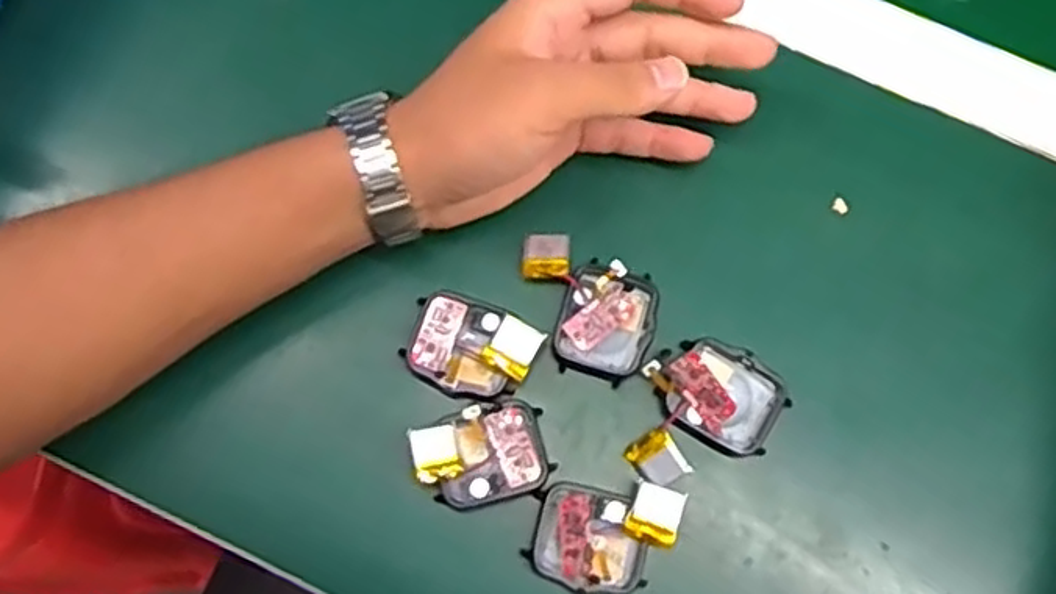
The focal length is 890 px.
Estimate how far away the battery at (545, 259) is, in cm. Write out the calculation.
Endpoints: (521, 258), (570, 258)
Actual span ≈ 2.1 cm
Apparent span = 570 - 521 = 49 px
Distance from the camera = focal length * actual span / apparent span = 890 * 2.1 / 49 = 38.1 cm
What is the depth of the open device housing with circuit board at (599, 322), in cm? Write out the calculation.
Endpoints: (618, 258), (585, 371)
Actual span ≈ 4.9 cm
Apparent span = sqrt((618 - 585)^2 + (371 - 258)^2) = 118 px
Distance from the camera = focal length * actual span / apparent span = 890 * 4.9 / 118 = 37.0 cm
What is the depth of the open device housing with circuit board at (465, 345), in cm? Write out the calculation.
Endpoints: (412, 330), (530, 370)
Actual span ≈ 5.0 cm
Apparent span = sqrt((530 - 412)^2 + (370 - 330)^2) = 125 px
Distance from the camera = focal length * actual span / apparent span = 890 * 5.0 / 125 = 35.6 cm
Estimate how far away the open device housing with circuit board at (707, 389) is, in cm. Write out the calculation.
Endpoints: (649, 361), (769, 434)
Actual span ≈ 5.7 cm
Apparent span = sqrt((769 - 649)^2 + (434 - 361)^2) = 140 px
Distance from the camera = focal length * actual span / apparent span = 890 * 5.7 / 140 = 36.2 cm
